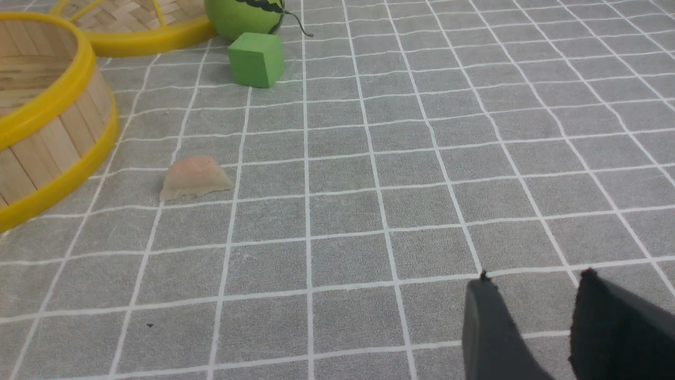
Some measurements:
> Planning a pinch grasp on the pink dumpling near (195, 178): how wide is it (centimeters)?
Approx. 4.2 cm
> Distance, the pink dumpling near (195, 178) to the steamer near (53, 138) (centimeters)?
Approx. 8.9 cm
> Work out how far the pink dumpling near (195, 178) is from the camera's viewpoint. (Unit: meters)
Approx. 0.331 m
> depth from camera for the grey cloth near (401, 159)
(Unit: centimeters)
Approx. 34.0 cm
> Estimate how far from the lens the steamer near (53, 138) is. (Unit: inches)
Approx. 12.0 in
